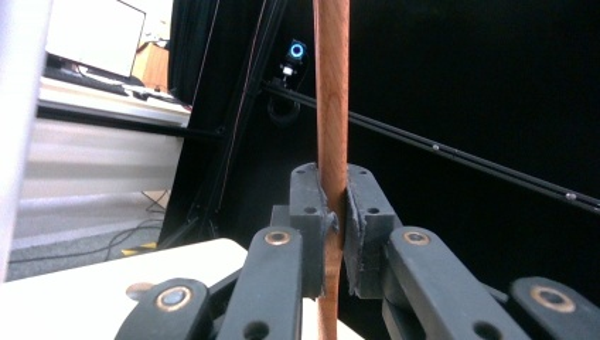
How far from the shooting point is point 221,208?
5.167 ft

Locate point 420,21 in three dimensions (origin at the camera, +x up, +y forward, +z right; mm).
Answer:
(522, 1077, 430)

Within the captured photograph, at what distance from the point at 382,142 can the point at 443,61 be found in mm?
343

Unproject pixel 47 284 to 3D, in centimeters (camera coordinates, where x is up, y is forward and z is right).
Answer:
(-15.0, 39.9, -33.1)

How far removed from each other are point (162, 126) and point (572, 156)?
4.425ft

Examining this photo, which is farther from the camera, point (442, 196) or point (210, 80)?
point (210, 80)

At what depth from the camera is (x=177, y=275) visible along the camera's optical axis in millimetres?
505

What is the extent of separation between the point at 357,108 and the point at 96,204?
59.76 inches

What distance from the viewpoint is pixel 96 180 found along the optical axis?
1417mm

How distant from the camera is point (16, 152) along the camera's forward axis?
111 mm

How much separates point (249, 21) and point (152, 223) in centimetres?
126.4

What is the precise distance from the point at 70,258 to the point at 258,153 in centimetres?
94.5

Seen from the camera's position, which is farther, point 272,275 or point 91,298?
point 91,298

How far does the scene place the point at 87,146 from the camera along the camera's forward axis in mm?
1318

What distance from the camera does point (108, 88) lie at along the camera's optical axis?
1427 mm

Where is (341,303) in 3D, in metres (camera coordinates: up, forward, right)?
(-0.538, 1.223, 0.169)

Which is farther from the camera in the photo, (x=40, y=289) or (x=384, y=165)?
(x=384, y=165)

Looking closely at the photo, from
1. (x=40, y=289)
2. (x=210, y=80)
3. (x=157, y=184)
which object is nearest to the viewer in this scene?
(x=40, y=289)

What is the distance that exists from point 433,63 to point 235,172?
3.263 feet

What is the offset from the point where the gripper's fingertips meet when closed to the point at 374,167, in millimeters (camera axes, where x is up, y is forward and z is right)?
(13, 1066, 277)

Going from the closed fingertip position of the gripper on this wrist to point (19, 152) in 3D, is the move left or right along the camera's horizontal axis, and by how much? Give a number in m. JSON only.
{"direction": "left", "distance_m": 0.114}

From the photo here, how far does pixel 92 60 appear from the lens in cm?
140.4

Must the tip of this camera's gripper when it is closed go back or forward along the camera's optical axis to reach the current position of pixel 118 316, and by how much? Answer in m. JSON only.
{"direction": "forward", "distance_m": 0.277}

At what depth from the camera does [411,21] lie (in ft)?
3.59

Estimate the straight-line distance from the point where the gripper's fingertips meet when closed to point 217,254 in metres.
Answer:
0.55

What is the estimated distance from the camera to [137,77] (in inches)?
74.56

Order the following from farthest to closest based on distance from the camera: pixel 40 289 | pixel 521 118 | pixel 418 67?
pixel 418 67, pixel 521 118, pixel 40 289
